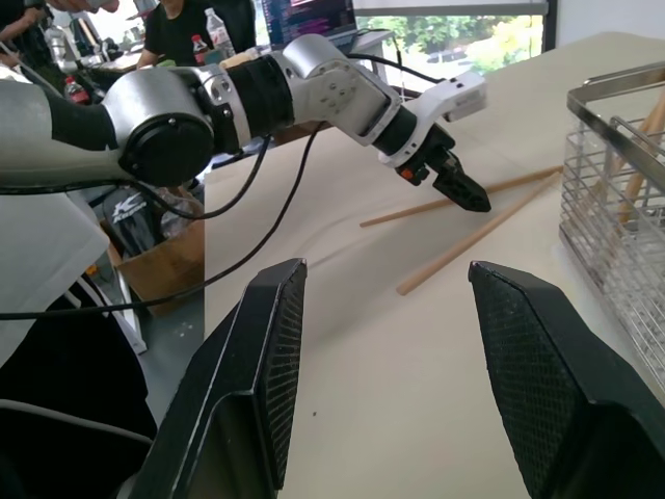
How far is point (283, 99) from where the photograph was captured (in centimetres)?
32.6

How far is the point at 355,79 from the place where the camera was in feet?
1.143

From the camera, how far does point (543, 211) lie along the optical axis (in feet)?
1.339

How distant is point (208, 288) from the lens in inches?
18.02

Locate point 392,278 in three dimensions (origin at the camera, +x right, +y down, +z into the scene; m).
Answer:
(0.062, 0.027, 0.392)

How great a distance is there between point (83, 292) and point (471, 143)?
53.4cm

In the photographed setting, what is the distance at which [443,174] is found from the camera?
417mm

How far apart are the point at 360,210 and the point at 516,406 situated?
0.424 m

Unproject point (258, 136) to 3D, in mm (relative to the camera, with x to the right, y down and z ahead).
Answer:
(-56, -92, 334)

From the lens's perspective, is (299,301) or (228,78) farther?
(228,78)

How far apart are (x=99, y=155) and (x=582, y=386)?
298mm

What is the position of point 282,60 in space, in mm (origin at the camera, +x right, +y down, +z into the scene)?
(-37, -153, 332)

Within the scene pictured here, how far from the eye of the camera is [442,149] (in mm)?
408

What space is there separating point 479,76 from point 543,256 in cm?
18.4

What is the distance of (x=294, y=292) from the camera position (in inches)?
3.40

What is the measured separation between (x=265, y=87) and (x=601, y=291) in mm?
293

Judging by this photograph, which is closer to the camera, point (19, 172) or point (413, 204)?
point (19, 172)

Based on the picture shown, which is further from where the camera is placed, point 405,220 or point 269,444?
point 405,220

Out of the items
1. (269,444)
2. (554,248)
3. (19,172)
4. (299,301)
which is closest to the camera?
(269,444)

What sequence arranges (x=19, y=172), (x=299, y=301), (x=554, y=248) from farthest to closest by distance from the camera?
(x=554, y=248) → (x=19, y=172) → (x=299, y=301)

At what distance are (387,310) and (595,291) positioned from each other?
6.29 inches

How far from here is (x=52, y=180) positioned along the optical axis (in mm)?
263

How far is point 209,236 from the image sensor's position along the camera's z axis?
0.532 metres
